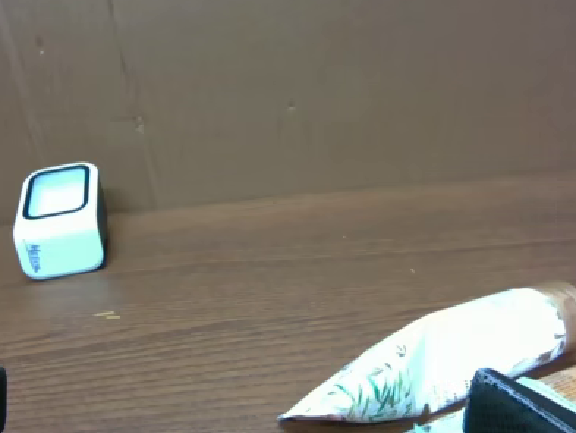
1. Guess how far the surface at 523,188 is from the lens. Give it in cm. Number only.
58.9
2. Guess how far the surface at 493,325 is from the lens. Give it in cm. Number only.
31.2
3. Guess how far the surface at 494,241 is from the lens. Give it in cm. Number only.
48.7
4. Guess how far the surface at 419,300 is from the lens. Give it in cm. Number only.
41.3
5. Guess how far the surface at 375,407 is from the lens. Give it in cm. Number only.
27.1
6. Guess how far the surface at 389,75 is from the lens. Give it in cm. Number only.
57.4
